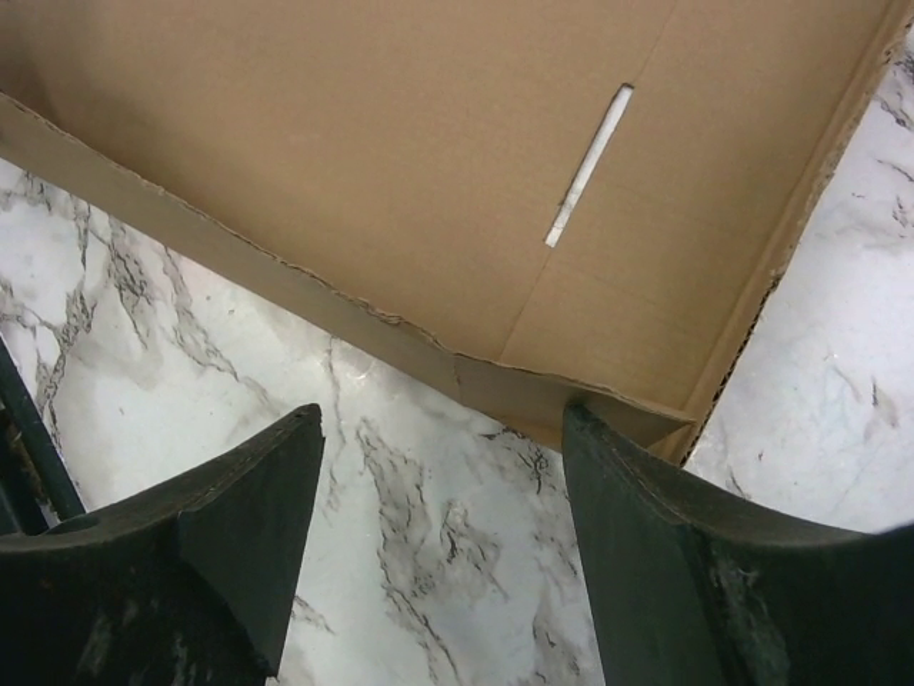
- Which way, and how far, should the hand shift sideways to be centered on the cardboard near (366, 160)? Roughly is fine. Reply in plain English.
- The horizontal offset in the image from the tool tip to the cardboard is 3 cm to the left.
- hand lined up w/ the narrow slit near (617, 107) to within 3.5 cm? (Y/N)
- N.
- In the approach direction, what's the distance between the fingertips and the narrow slit? Roughly is fine. Reply in plain English.
- The remaining forward travel before the fingers are even with the narrow slit is 10 cm.
- Please tell me the depth of the cardboard as seen from the camera. Roughly is fine. Reply in plain English.
- The camera's distance to the cardboard comes out to 20 cm.
